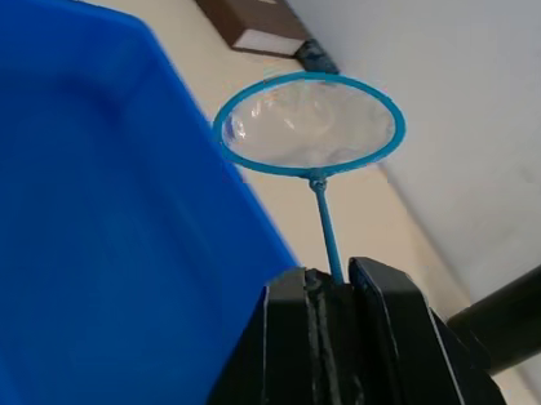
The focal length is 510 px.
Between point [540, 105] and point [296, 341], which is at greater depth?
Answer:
point [540, 105]
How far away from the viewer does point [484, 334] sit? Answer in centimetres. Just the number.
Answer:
47.1
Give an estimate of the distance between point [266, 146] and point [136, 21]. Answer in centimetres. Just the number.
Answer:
17.2
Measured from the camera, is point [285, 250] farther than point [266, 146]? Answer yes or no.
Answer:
Yes
